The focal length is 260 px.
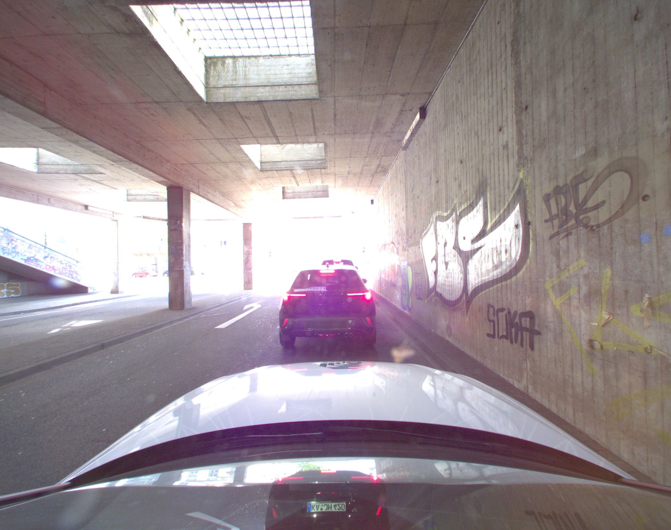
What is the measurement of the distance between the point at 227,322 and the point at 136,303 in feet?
24.5

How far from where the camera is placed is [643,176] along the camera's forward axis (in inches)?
66.7

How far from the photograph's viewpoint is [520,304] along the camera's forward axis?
113 inches

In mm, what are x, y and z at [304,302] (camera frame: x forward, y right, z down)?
(4457, -527, 633)

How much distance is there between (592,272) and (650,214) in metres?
0.54

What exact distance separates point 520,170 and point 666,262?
1.58 metres

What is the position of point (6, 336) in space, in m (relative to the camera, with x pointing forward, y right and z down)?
(6.09, -7.69, 1.65)

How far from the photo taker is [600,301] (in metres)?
1.99

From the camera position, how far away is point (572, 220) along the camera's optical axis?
2.20 metres

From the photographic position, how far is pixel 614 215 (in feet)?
6.13

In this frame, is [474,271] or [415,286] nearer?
[474,271]

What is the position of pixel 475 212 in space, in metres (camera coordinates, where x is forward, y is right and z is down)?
(3.74, 2.05, -0.76)

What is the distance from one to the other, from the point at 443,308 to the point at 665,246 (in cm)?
350

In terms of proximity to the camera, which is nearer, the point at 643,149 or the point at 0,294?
the point at 643,149

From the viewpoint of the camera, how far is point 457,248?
170 inches

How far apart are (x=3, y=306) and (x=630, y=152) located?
61.4 ft

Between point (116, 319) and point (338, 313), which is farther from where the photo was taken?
point (116, 319)

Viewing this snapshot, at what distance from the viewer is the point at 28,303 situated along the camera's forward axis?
11.8m

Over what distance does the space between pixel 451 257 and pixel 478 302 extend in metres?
1.07

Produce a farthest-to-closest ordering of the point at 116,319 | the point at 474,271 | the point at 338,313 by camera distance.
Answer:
the point at 116,319, the point at 338,313, the point at 474,271

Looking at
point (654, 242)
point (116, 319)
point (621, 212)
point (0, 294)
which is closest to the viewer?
point (654, 242)

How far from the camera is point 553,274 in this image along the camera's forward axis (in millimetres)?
2409

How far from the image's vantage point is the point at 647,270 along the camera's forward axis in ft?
5.53
